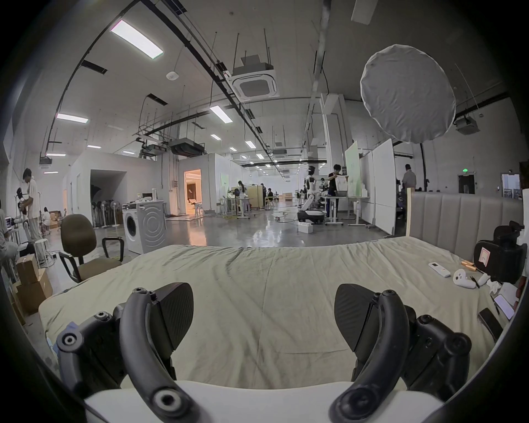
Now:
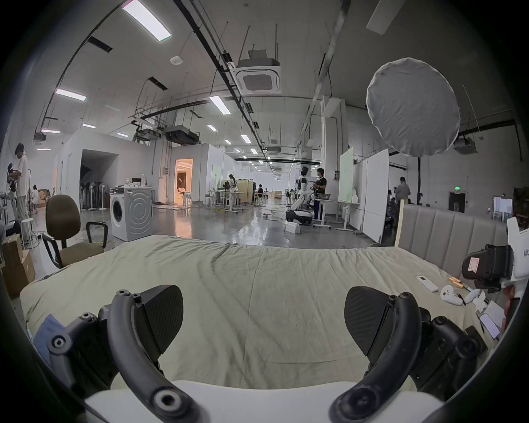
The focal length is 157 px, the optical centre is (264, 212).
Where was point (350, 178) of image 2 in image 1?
[358, 173]
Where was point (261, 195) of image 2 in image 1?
[272, 199]
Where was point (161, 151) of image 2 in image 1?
[168, 164]
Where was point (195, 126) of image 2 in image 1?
[199, 137]
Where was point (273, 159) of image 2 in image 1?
[280, 161]
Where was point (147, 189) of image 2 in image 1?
[158, 202]
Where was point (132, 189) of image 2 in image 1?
[143, 203]
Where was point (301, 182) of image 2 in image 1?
[309, 181]
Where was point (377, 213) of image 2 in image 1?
[387, 204]
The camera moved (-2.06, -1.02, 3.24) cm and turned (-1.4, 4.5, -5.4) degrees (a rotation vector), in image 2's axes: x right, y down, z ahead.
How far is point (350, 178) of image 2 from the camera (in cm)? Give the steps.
Same point in image 1: (358, 173)
Lens distortion: too large to triangulate
Depth by eye ≈ 362.2 cm
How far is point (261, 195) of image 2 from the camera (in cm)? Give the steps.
Same point in image 1: (272, 199)
Lens distortion: small
With the camera's turn undone = (272, 199) rotated by (1.4, -4.5, 5.4) degrees = (261, 195)
Shift in x = 261 - 261 = 0 px, too small to triangulate
Depth by eye ≈ 730.1 cm
